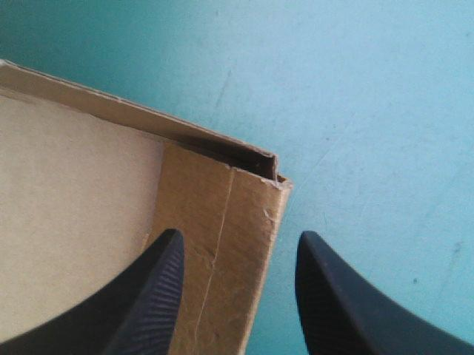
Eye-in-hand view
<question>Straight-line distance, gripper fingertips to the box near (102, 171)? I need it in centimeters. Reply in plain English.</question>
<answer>The distance separating the box from the fingertips is 16 centimetres.</answer>
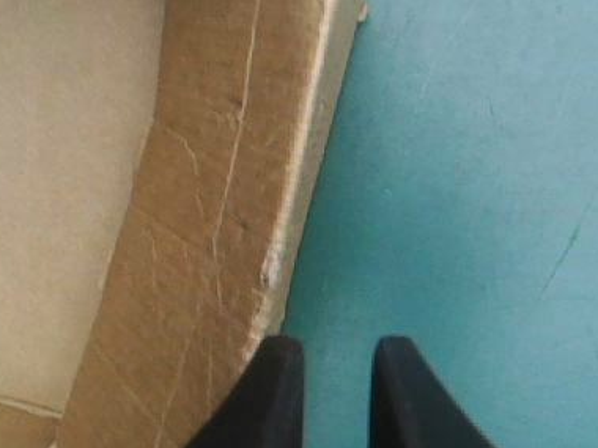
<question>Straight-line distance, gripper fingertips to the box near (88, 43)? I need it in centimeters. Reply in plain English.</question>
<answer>The distance separating the box from the fingertips is 21 centimetres.</answer>
